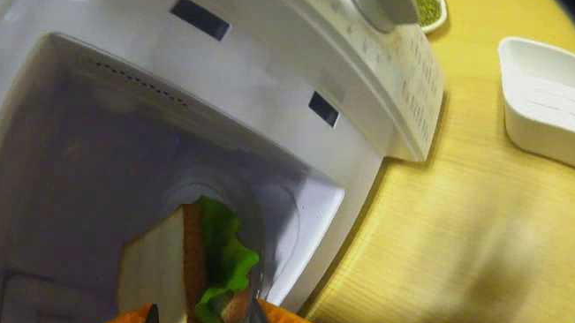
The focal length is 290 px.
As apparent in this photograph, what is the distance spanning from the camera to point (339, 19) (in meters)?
0.09

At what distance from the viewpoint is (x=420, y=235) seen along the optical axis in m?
0.17

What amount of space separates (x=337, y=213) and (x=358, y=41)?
0.380 ft

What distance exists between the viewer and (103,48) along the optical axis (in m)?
0.07

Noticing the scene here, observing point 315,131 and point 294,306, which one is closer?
point 315,131

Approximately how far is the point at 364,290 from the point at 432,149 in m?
0.12

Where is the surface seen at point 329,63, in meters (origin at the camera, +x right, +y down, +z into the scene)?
(0.019, -0.045, 0.108)

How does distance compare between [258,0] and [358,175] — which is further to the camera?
[358,175]

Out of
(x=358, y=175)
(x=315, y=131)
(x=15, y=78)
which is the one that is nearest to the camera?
(x=15, y=78)

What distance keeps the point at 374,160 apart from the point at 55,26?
0.19 meters

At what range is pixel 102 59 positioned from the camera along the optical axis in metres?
0.07

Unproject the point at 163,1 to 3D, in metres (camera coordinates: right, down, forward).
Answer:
(-0.035, -0.063, 0.073)

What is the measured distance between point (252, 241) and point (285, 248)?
0.03 metres

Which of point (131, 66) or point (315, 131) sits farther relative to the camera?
point (315, 131)

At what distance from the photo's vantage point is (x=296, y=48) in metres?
0.10

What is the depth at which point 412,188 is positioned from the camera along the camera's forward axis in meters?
0.19

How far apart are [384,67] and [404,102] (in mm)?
28

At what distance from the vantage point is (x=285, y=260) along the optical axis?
17.8 cm

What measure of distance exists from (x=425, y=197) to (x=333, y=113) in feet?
0.32

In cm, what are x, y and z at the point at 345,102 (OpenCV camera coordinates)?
(3.1, -3.3, 13.7)

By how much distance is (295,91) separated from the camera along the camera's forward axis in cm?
12.3

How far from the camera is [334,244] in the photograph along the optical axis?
182mm

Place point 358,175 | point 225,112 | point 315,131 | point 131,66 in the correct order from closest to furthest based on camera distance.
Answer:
point 131,66 < point 225,112 < point 315,131 < point 358,175
